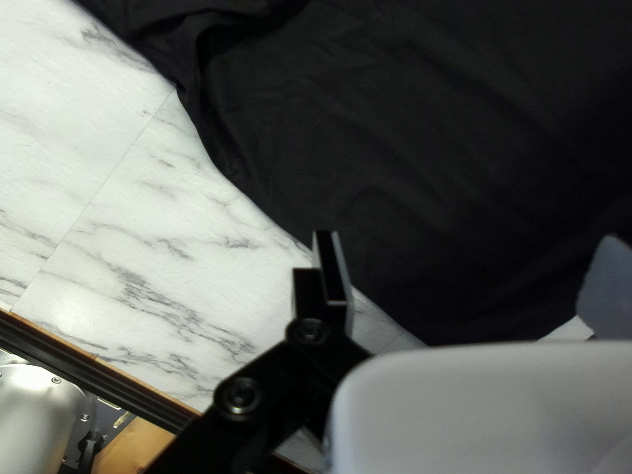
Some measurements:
### Is it the case that the surface at (391,382) is closer to the camera than the surface at (142,332)?
yes

### What's the depth of the surface at (253,374) in this frame? Answer in a sentence.
That's 9.9 centimeters.

### Okay, how far behind the surface at (510,64) does the surface at (209,307) sit? Tell me briefly.
6.5 centimeters more distance.

### The surface at (19,240) — depth? Tell me briefly.
Roughly 36.3 centimeters from the viewpoint.

### How far into the scene is the surface at (304,208), counting from the camera? Tell me briefly.
Around 37.8 centimeters.

### Now find how far the surface at (253,374) is from the surface at (19,240). Answer in a sentence.
It's about 35.3 centimeters.

### Estimate the real-world distance between the surface at (510,64) and the surface at (391,382). Tell me briefly.
approx 34.3 centimeters

